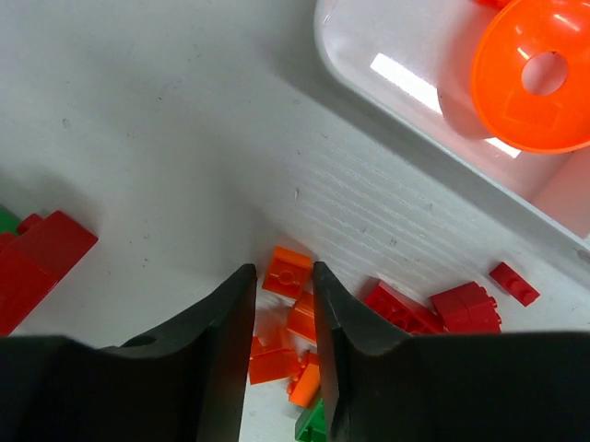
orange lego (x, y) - [288, 275]
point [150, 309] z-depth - 160 millimetres
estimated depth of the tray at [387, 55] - 122 millimetres
